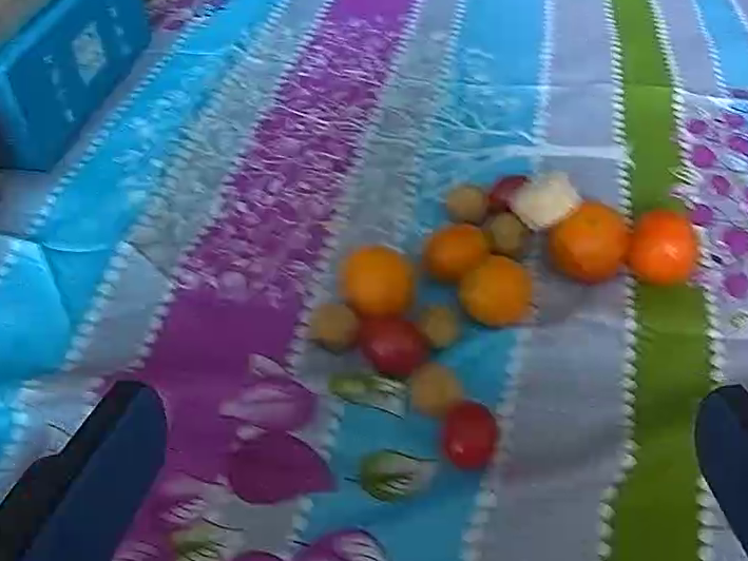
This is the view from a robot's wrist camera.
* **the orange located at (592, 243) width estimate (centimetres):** 4
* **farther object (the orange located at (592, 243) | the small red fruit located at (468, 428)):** orange
